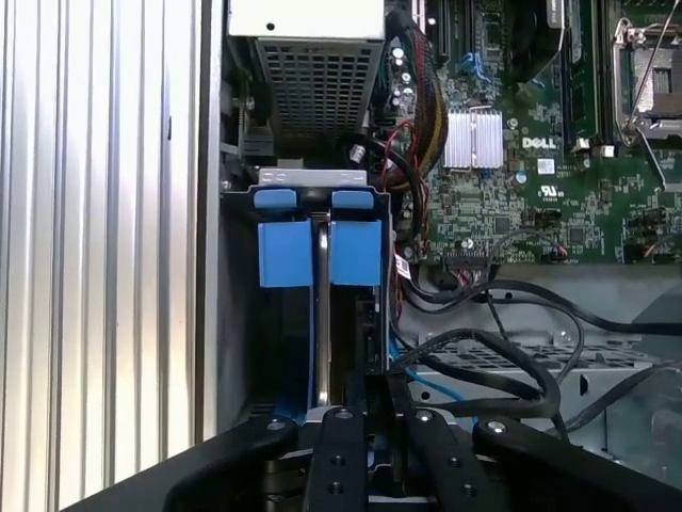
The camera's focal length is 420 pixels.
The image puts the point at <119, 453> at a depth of 12.4 inches.
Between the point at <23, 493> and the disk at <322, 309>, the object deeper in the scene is the point at <23, 493>.
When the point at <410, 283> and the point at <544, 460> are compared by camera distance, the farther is the point at <410, 283>.
